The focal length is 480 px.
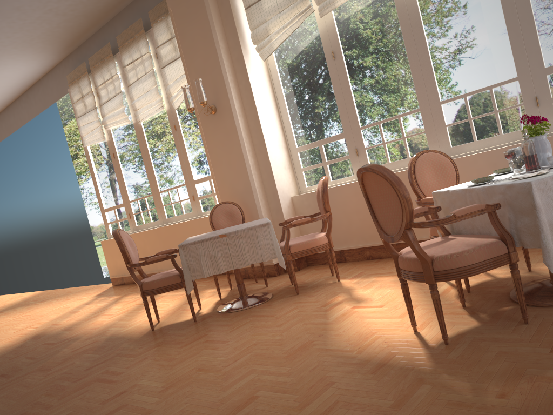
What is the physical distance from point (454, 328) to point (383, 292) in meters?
1.05

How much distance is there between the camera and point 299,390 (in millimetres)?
2194

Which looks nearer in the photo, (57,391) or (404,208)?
(404,208)

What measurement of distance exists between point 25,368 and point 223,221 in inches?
88.8

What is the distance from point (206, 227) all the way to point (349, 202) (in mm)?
2258

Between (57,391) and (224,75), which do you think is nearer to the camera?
(57,391)

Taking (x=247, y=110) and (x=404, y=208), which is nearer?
(x=404, y=208)

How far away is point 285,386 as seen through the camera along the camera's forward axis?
7.48ft

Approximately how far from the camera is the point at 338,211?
195 inches

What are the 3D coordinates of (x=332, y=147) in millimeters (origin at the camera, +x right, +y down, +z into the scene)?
(587, -694, 5032)

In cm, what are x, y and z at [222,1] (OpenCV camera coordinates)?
(-58, -226, 513)

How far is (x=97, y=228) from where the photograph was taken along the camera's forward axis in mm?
14044

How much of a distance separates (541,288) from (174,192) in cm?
523

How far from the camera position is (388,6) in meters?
4.35

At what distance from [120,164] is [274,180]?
351 cm

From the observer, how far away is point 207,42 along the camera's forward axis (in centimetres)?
518

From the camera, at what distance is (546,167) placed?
2442 mm

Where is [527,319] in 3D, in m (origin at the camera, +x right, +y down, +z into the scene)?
(1.20, 0.50, 2.29)

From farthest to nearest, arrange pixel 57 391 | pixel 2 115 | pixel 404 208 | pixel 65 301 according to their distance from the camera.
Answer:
1. pixel 2 115
2. pixel 65 301
3. pixel 57 391
4. pixel 404 208

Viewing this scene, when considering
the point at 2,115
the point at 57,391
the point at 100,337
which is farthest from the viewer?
the point at 2,115

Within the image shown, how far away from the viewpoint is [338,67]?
4785mm

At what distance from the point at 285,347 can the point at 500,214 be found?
140 cm

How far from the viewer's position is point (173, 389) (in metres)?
2.62
